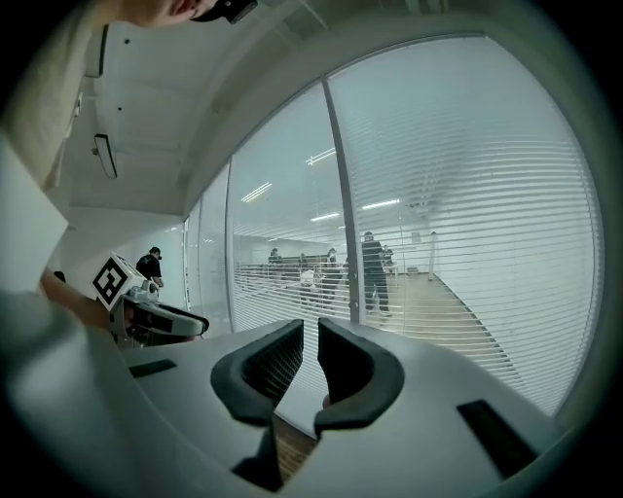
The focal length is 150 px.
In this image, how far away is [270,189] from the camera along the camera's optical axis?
81.5 cm

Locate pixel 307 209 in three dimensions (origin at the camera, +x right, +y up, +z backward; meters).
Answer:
(-0.015, 0.171, -0.644)

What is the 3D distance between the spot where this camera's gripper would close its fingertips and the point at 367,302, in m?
0.440

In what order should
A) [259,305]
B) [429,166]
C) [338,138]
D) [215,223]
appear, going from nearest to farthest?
[429,166]
[338,138]
[259,305]
[215,223]

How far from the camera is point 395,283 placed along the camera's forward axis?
42.2 centimetres

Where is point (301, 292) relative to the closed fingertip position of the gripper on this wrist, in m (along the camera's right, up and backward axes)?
(-0.035, -0.152, -0.548)

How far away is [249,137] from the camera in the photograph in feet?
3.456

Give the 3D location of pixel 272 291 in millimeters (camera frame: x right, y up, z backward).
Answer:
(-213, -243, -783)

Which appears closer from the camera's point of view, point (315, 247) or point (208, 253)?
point (315, 247)

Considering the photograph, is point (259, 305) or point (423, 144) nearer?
point (423, 144)

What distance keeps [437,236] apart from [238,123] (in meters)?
1.829

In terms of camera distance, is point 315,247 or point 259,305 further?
point 259,305

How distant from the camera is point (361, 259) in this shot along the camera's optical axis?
1.608 ft

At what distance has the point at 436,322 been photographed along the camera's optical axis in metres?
0.334

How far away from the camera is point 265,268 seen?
2.702 feet

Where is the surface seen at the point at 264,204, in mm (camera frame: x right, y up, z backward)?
(-278, 259, -844)

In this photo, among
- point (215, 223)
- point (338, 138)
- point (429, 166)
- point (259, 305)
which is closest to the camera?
point (429, 166)

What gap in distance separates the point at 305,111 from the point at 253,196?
24.58 inches

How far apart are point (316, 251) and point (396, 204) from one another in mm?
348

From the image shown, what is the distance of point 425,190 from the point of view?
1.211ft

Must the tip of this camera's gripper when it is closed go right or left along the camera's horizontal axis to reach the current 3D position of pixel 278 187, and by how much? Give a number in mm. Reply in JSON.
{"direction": "left", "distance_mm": 167}

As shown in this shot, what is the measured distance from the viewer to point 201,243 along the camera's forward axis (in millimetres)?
1768

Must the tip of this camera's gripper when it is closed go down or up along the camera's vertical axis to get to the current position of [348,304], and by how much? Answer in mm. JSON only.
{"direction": "down", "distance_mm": 160}

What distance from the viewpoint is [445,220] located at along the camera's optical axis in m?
0.338

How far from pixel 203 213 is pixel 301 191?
5.948ft

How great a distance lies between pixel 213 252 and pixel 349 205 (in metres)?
1.462

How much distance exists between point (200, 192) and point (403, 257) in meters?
3.135
